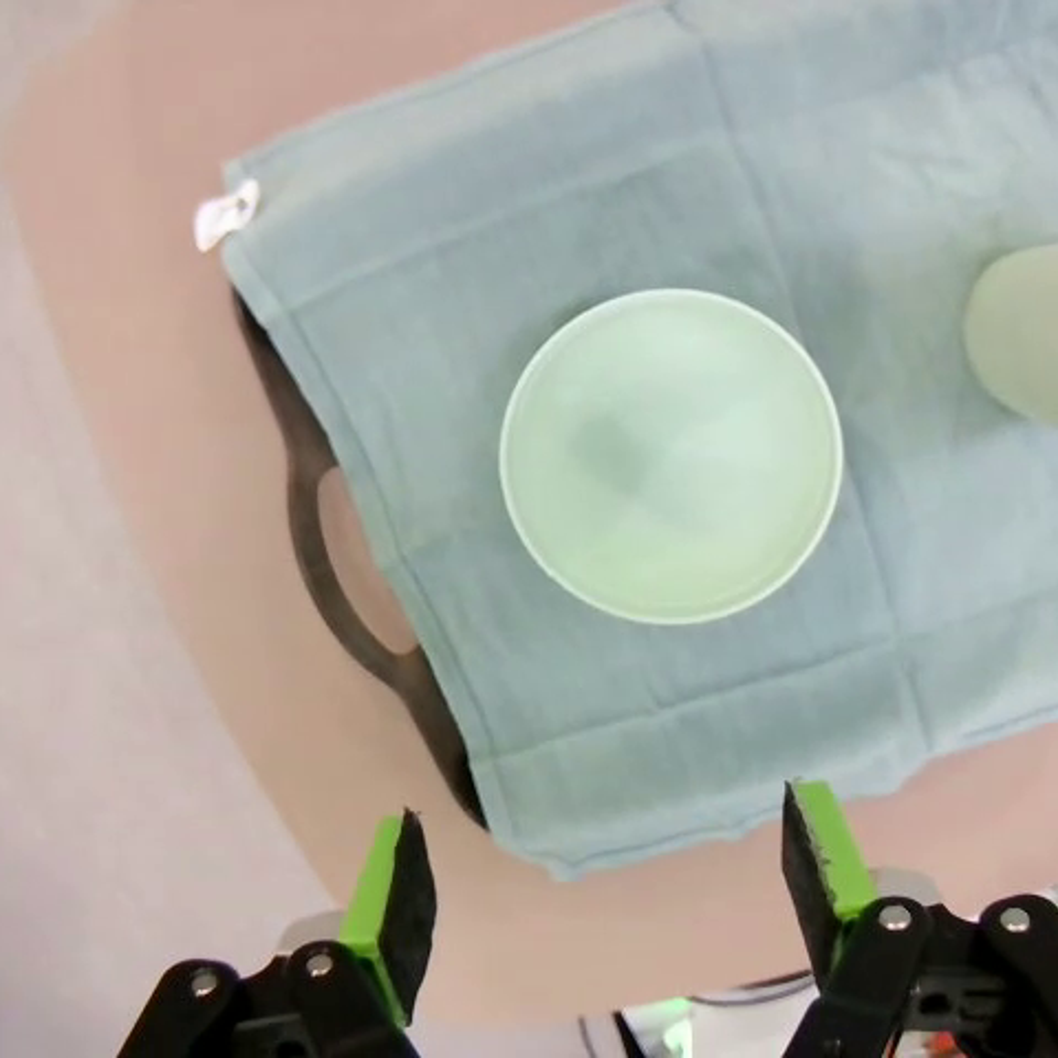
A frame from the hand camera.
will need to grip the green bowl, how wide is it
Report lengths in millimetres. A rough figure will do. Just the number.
115

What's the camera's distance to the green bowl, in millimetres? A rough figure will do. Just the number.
305

